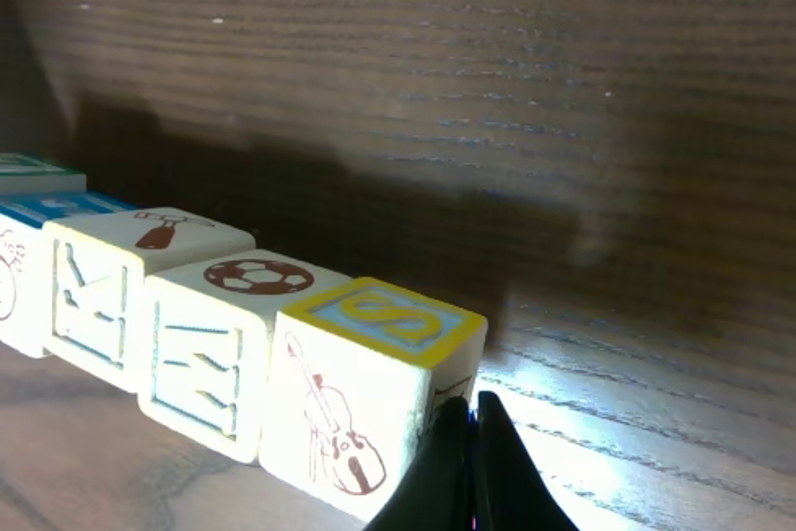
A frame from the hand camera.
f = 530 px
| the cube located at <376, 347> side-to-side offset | 12 millimeters to the left |
